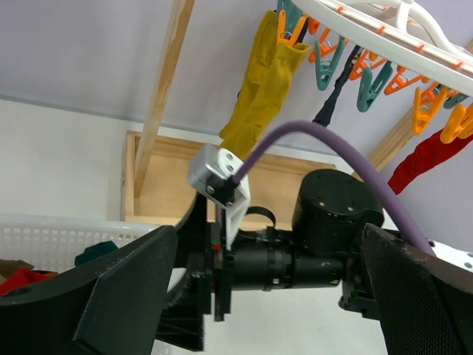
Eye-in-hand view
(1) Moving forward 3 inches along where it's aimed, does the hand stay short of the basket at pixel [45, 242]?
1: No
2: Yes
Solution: 2
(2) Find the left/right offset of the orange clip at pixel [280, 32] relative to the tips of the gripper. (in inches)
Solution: Right by 0.6 inches.
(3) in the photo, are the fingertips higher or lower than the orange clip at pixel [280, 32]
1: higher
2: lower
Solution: 2
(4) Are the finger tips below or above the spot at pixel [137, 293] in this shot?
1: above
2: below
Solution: 1
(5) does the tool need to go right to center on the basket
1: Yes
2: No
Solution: 2
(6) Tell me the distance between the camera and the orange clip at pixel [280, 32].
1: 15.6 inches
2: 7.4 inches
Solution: 1
